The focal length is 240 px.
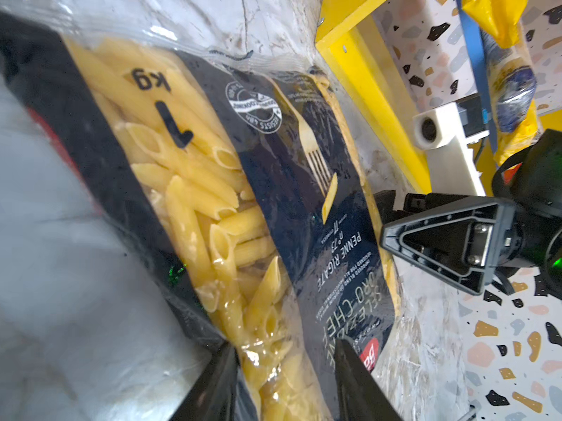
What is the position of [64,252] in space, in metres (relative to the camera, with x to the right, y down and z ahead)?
(-0.095, 0.017, 0.107)

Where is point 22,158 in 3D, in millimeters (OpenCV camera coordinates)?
(-107, -20, 103)

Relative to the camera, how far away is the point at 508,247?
0.205 metres

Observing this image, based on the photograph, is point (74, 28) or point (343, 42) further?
point (343, 42)

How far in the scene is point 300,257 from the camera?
0.131m

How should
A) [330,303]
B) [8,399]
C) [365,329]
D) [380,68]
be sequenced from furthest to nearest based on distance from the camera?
[380,68]
[365,329]
[330,303]
[8,399]

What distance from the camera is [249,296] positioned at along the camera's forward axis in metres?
0.111

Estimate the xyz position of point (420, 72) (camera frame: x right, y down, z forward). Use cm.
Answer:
(36.7, -33.8, 62.6)

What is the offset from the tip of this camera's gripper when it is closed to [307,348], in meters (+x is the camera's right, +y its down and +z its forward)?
(0.013, 0.016, 0.035)

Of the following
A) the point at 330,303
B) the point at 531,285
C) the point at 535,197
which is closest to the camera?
the point at 330,303

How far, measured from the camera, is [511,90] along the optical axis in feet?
0.755

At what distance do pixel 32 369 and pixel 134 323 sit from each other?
35mm

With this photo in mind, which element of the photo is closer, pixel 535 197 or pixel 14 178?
pixel 14 178

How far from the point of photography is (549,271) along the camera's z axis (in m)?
0.205

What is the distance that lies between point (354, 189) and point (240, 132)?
101 millimetres

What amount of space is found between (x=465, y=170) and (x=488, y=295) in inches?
26.02

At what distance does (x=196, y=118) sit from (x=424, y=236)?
19.1 cm

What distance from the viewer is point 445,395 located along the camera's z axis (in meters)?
0.432

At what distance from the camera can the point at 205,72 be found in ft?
0.412

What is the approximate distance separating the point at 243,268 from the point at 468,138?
0.217 metres

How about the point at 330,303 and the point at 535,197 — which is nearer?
the point at 330,303

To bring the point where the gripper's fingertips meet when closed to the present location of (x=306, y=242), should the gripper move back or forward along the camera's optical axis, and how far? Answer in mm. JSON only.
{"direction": "forward", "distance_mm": 44}

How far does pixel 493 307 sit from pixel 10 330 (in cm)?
89.6

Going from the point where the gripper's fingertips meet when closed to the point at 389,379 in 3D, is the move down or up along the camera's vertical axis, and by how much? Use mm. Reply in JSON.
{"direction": "down", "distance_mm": 145}

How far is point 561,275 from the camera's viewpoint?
196mm

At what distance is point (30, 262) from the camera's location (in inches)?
3.91

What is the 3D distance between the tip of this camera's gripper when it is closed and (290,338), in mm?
28
